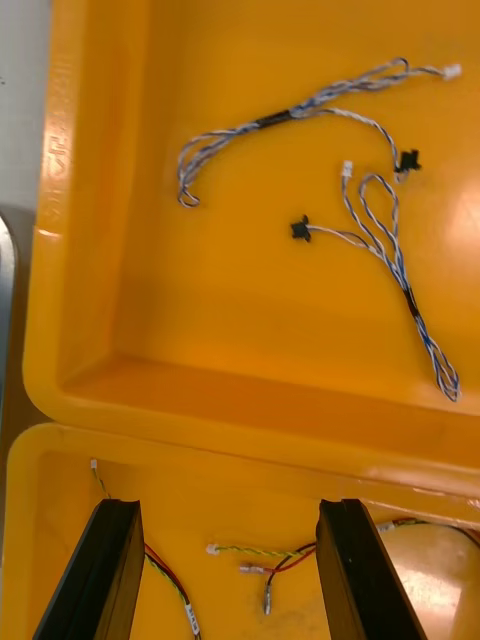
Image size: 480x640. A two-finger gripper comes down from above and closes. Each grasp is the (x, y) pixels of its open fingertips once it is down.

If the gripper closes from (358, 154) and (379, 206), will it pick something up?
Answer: No

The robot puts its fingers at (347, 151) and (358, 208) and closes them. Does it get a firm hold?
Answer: No

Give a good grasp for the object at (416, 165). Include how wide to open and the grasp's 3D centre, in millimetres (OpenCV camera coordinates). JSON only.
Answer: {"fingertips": [[388, 141], [406, 195]], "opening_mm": 32, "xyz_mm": [93, -84, 219]}

